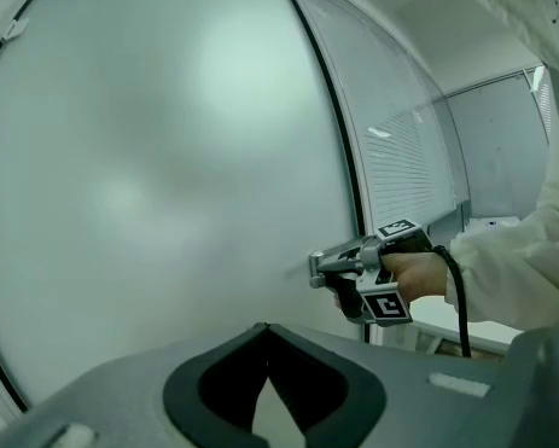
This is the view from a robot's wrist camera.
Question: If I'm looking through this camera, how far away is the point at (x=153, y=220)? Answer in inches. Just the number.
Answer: 9.4

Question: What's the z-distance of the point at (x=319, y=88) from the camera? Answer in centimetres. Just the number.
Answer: 44.8

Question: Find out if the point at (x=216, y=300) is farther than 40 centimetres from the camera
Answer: no

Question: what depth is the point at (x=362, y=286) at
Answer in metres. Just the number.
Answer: 0.211

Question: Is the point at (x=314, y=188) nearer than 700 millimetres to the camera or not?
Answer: yes

